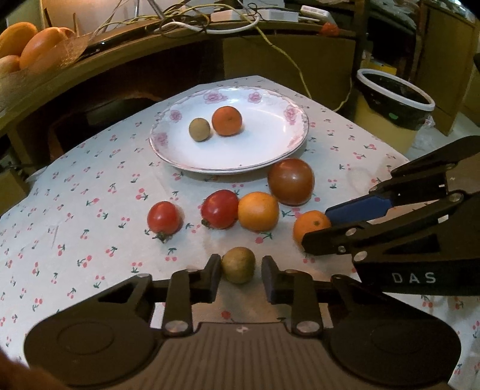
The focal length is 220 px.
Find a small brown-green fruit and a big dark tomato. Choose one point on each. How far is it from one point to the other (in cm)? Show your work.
Small brown-green fruit: pixel (200, 129), depth ≈ 23.9 cm
Big dark tomato: pixel (292, 181), depth ≈ 17.5 cm
Gap across the image ≈ 11.0 cm
Depth gap = 23.9 - 17.5 = 6.4 cm
Distance = √(gap across the image² + depth gap²) = √(11.0² + 6.4²) = 12.7 cm
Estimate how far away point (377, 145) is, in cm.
24.9
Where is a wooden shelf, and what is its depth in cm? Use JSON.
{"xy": [120, 54], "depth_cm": 23.4}
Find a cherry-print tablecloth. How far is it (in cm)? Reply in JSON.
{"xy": [91, 210], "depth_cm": 20.3}
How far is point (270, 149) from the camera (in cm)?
23.7
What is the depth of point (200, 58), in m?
0.378
